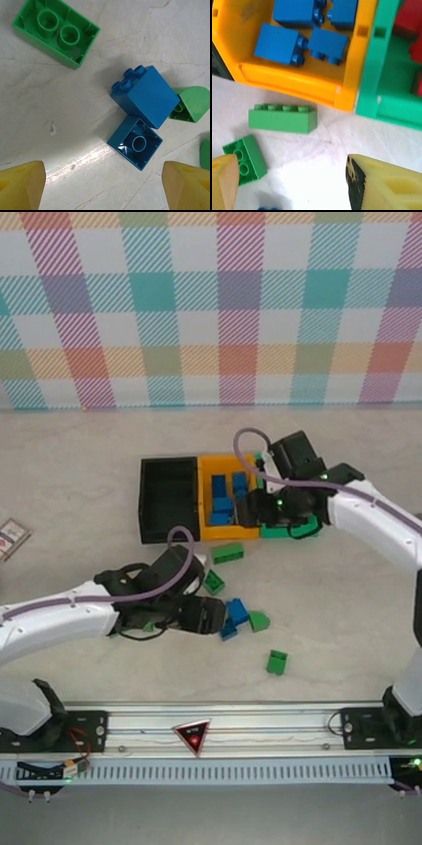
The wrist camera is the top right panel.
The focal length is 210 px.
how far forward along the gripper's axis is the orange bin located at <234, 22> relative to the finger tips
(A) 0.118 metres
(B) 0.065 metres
A

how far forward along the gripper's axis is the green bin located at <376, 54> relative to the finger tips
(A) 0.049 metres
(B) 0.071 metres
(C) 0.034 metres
A

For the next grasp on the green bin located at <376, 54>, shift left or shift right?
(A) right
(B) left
A

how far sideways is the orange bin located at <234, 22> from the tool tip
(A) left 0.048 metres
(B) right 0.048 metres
A

